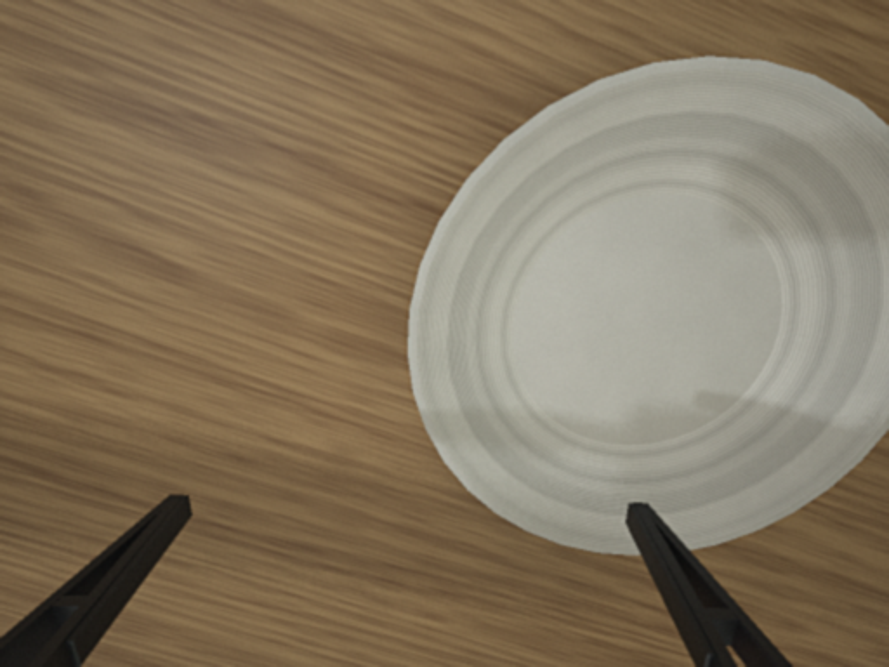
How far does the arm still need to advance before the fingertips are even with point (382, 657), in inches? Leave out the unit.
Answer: 3.6
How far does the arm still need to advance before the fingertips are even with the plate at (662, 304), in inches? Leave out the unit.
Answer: 3.3
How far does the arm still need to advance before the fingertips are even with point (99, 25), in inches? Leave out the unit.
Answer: 3.5
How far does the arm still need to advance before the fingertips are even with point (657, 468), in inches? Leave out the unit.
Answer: 3.2
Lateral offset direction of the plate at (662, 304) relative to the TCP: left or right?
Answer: right
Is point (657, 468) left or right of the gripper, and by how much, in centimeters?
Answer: right by 9.6
